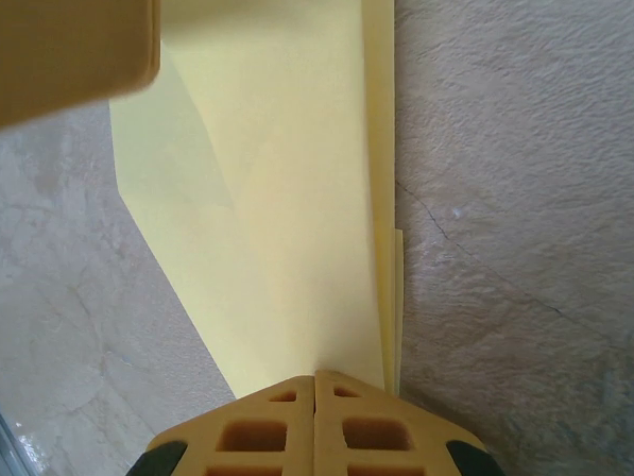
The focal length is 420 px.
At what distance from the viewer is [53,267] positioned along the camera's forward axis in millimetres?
177

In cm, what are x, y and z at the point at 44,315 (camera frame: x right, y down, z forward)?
(-12.7, 3.6, 19.2)

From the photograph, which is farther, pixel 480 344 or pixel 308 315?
pixel 308 315

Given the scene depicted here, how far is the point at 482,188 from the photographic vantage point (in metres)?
0.067

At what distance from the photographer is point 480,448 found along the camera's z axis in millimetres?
61

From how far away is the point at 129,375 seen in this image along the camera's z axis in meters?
0.150

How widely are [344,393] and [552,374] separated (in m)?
0.037

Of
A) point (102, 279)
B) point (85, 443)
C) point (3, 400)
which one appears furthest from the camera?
point (3, 400)

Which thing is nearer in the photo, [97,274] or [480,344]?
[480,344]

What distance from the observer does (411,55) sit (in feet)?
0.232

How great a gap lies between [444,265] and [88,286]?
14.0 cm

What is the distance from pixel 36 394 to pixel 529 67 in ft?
0.861

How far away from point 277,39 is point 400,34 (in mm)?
26

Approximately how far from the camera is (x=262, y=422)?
0.234 feet

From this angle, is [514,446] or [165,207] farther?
[165,207]

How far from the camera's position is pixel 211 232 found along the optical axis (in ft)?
0.357

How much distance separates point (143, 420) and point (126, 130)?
101mm

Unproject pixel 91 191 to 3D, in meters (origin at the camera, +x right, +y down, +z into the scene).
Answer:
(-0.079, -0.016, 0.146)

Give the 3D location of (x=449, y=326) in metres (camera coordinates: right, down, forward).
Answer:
(0.024, 0.016, 0.074)

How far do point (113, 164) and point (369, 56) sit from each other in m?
0.097

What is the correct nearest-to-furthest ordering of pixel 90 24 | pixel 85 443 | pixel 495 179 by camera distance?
1. pixel 90 24
2. pixel 495 179
3. pixel 85 443

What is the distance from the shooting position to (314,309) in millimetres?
91

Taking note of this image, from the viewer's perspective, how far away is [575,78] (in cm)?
5.7
